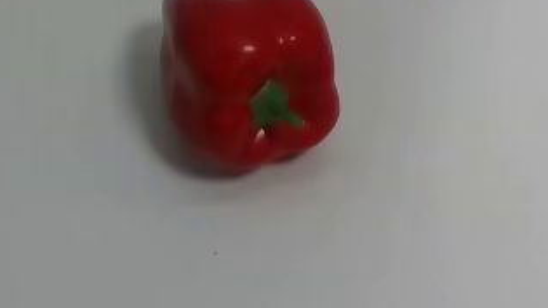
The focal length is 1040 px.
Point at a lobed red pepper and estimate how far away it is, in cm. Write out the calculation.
Pixel: (251, 91)
Endpoints: (164, 83), (332, 55)
Size in pixels = sqrt((332 - 164)**2 + (83 - 55)**2) = 170 px
Real size ~ 7.3 cm
Depth = focal length * real size / size in pixels = 1040 * 7.3 / 170 = 44.7 cm
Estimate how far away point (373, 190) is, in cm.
45.2
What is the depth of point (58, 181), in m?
0.45
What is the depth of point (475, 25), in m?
0.52
